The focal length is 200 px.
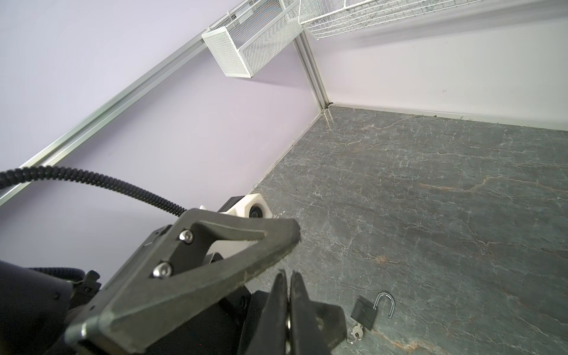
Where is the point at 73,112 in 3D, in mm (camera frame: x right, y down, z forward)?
(-435, -110, 405)

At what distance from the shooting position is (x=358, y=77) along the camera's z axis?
24.52 inches

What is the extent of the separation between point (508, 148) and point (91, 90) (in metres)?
0.831

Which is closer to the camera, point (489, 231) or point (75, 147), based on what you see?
point (489, 231)

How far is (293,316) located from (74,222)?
0.629m

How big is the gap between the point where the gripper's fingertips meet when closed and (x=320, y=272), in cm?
33.8

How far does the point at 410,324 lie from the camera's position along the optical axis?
0.951ft

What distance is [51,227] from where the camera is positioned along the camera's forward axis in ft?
1.434

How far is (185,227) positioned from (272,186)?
512mm

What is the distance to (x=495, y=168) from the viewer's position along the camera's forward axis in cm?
36.5

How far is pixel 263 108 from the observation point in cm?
66.3

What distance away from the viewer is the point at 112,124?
0.450m

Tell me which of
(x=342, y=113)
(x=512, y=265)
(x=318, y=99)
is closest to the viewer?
(x=512, y=265)

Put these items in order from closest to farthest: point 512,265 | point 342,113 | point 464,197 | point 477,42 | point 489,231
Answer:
point 512,265 < point 489,231 < point 464,197 < point 477,42 < point 342,113

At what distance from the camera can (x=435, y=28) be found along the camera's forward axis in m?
0.417

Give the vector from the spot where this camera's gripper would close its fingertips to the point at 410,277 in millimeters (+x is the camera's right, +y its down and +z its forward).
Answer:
(202, 112, 230)

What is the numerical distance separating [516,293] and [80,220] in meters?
0.808

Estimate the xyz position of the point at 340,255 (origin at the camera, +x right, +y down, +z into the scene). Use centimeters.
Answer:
(10.5, 15.8, 39.7)

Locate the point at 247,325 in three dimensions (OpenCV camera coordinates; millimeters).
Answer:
(-13, 47, 65)

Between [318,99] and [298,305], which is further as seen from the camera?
[318,99]

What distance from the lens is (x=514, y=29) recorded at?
0.341 meters

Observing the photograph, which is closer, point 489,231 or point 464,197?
point 489,231

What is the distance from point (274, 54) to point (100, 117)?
0.399m

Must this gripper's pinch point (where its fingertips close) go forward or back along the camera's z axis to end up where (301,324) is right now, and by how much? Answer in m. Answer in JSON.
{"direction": "back", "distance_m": 0.031}

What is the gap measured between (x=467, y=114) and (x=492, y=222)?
26.1cm

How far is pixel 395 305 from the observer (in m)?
0.311

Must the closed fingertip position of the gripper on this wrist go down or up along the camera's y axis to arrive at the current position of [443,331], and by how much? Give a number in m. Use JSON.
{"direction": "down", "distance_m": 0.155}
